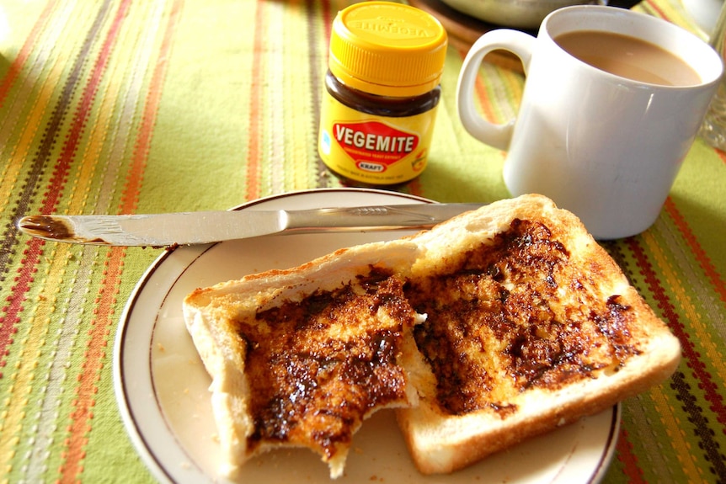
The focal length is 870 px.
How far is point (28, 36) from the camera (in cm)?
49.8
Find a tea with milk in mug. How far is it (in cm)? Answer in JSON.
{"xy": [628, 57], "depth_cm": 40.5}
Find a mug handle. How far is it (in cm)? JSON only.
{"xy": [470, 78], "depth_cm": 42.3}
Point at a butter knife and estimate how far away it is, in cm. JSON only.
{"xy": [232, 224], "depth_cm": 36.2}
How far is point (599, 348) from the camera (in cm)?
32.4
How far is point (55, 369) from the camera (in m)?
0.327
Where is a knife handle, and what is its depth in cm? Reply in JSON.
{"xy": [374, 215], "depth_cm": 37.9}
